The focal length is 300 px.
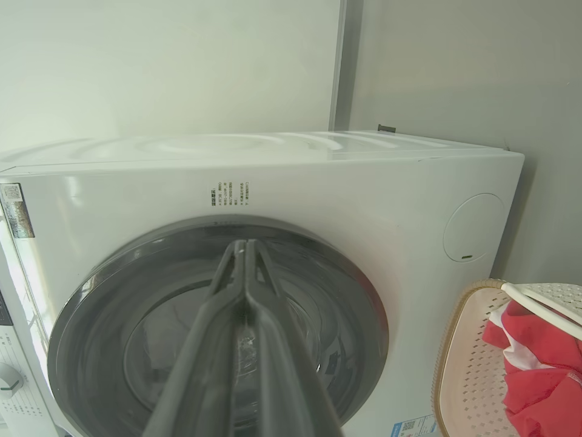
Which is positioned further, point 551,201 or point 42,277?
point 551,201

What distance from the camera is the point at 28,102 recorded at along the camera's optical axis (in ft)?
2.638

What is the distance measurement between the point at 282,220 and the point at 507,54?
470 millimetres

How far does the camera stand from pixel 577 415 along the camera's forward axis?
11.82 inches

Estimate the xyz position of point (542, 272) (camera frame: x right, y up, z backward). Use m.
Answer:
(0.376, -0.081, -0.472)

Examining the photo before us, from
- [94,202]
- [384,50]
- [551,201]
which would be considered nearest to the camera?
[94,202]

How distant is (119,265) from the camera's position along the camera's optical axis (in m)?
0.338

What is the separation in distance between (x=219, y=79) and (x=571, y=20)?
2.560 ft

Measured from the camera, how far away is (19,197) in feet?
1.041

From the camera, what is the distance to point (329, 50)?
0.970 meters

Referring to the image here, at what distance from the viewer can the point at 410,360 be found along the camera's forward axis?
53.5 centimetres

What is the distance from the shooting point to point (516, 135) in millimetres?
517

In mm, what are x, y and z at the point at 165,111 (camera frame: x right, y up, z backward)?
(-385, 327, -908)

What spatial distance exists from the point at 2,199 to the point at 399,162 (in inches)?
19.50

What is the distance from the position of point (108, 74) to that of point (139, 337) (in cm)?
79.2

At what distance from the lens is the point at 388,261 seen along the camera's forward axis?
0.458m

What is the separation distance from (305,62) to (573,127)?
72.3 centimetres

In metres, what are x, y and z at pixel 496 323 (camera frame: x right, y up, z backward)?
(0.277, -0.143, -0.418)

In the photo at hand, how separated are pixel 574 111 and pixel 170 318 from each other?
62.7 cm

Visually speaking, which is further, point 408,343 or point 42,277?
point 408,343

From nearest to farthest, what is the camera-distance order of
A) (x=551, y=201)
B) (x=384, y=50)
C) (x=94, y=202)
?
(x=94, y=202) < (x=551, y=201) < (x=384, y=50)

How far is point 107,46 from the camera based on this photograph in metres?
0.812

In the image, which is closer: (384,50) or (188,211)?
(188,211)
